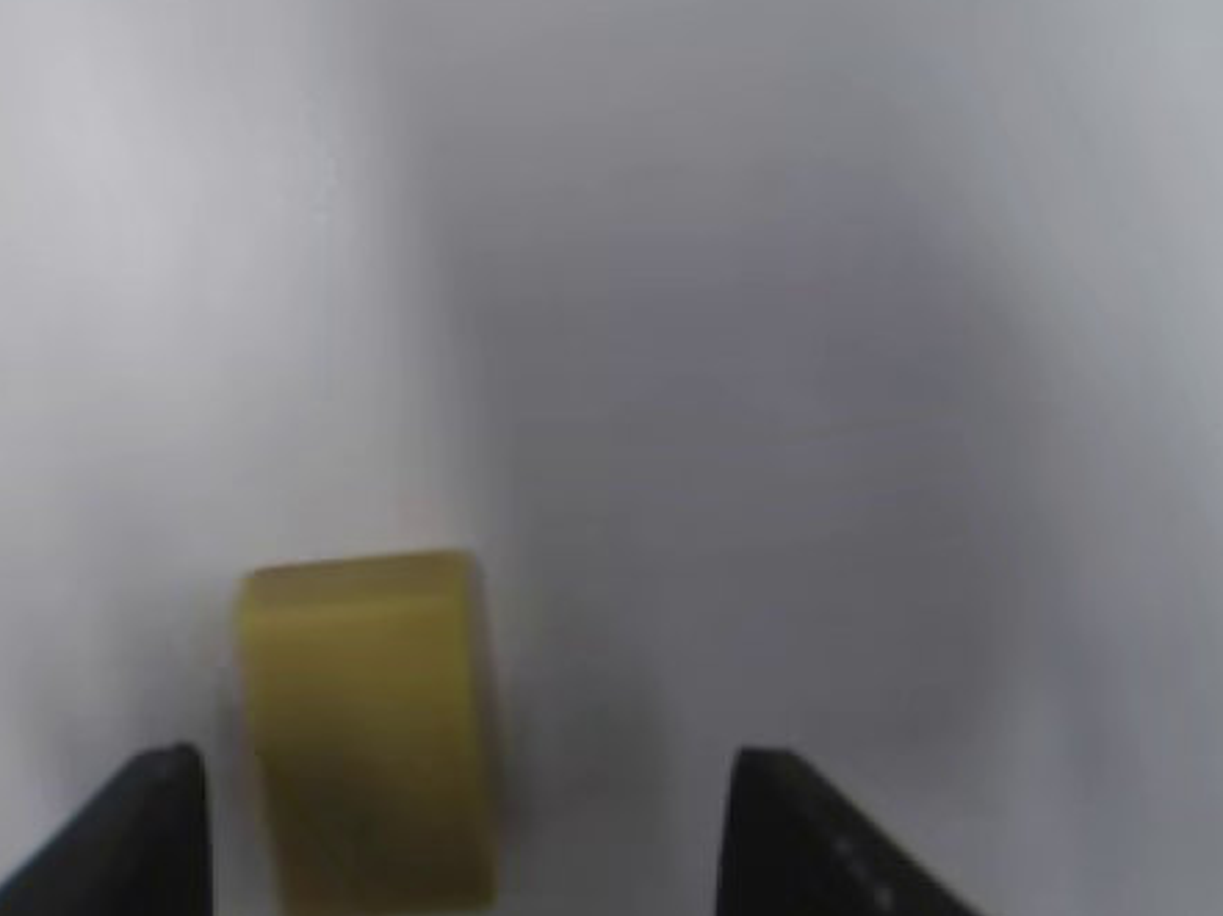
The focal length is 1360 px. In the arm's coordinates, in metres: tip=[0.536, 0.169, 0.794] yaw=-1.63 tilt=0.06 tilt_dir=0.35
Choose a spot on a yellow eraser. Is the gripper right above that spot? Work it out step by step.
Yellow eraser: at (361, 651)
Where the gripper would land: (460, 792)
Error right in the picture ≈ -0.009 m
Error up in the picture ≈ 0.015 m
Picture right, in the arm's axes = (cos(yaw), sin(yaw)) = (cos(-1.63), sin(-1.63)) = (-0.059, -0.998)
Picture up, in the arm's axes = (-sin(yaw), cos(yaw)) = (0.998, -0.059)
Move = error right × picture right + error up × picture up = -0.009 × (-0.059, -0.998) + 0.015 × (0.998, -0.059) = (0.016, 0.008) m
New position = tip + move = (0.536, 0.169) + (0.016, 0.008) = (0.552, 0.177) m
Distance to move = √(0.016² + 0.008²) = 0.018 m
Lined up (within 0.02 m)? 0.018 < 0.02, so yes
